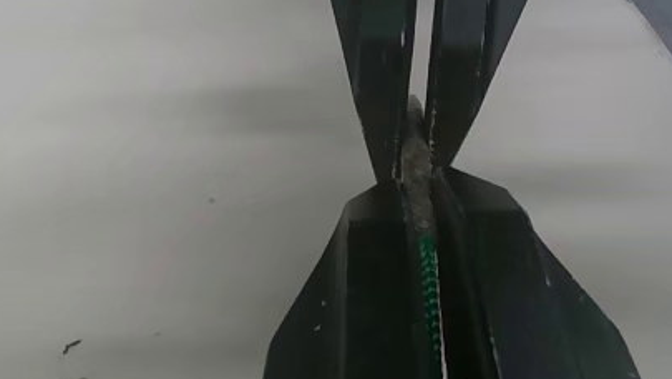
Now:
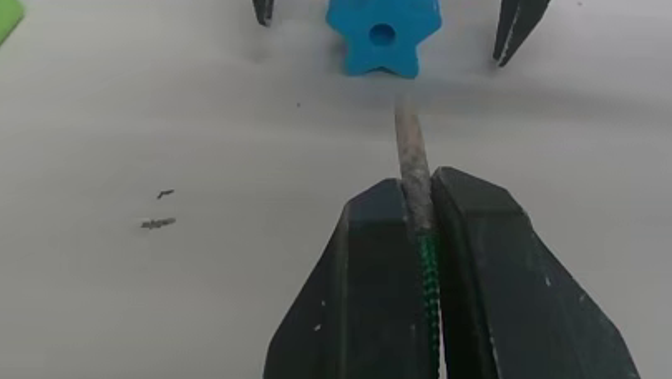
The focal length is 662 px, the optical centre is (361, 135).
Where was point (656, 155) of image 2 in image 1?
[600, 194]
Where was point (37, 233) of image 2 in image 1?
out of view
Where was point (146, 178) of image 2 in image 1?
[48, 329]
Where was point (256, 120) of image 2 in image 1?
[166, 228]
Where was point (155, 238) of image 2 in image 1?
out of view
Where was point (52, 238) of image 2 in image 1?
out of view
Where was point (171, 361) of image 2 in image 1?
out of view
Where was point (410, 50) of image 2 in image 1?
moved
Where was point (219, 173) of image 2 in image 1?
[133, 306]
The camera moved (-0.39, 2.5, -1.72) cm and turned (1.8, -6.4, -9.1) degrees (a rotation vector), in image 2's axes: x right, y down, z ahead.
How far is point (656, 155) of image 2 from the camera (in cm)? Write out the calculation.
Match in image 1: (600, 194)
Lens distortion: small
With the camera's turn undone = (600, 194) rotated by (-1.8, 6.4, 9.1) degrees = (673, 263)
Parallax in y = 263 - 155 = 108 px
Pixels from centre = 263 - 135 = 128 px
Depth = (focal length * move down - pixels from centre * move ahead) / parallax = (662 * 2.5 - 128 * (-1.72)) / 108 = (1655 - (-220.16)) / 108 = 1875.16 / 108 = 17.4 cm
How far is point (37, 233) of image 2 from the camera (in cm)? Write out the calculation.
Match in image 1: out of view, so can't triangulate
Depth by eye ~ 14.7 cm
